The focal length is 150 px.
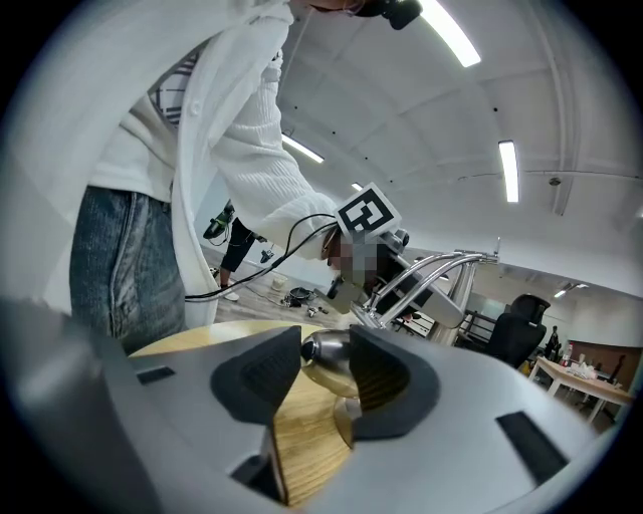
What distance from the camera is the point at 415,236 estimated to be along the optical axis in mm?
4252

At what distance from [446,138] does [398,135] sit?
0.99 meters

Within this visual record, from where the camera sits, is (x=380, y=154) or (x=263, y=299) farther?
(x=380, y=154)

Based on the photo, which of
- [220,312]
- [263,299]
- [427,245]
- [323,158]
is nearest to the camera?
[220,312]

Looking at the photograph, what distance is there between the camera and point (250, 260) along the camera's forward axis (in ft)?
12.96

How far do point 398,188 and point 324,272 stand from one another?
11.869 feet

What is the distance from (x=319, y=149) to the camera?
3.81 metres

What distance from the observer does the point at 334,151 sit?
373.4 cm

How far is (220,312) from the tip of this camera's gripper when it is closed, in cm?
194.1

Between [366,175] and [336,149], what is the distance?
122.9 cm

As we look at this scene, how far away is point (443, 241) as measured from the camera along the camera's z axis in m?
3.42

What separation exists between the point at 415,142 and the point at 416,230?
2.60 m

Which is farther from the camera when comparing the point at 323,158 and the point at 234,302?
the point at 323,158

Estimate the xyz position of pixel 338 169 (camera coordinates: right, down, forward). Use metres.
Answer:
(0.455, -2.651, 4.435)

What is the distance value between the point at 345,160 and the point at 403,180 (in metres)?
1.77

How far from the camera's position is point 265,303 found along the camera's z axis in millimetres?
2154

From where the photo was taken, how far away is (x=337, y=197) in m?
4.84

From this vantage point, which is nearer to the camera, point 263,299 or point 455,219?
point 263,299

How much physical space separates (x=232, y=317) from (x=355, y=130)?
421.3 cm

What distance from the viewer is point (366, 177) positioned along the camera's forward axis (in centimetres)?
435.8

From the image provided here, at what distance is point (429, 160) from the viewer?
8.917 feet

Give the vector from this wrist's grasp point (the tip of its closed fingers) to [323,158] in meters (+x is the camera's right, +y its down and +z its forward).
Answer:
(-0.009, -2.182, 2.976)

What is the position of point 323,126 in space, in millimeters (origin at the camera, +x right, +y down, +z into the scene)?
(-17, -3060, 3061)

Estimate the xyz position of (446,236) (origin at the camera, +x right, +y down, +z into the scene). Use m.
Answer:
(3.274, -0.432, 3.380)

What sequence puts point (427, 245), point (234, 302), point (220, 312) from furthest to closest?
point (427, 245) > point (234, 302) > point (220, 312)

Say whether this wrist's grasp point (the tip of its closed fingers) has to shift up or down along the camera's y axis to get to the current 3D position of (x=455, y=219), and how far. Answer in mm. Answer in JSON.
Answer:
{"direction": "up", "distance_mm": 937}

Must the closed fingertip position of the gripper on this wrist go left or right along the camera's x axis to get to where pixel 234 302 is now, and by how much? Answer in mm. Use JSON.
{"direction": "left", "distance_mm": 1194}
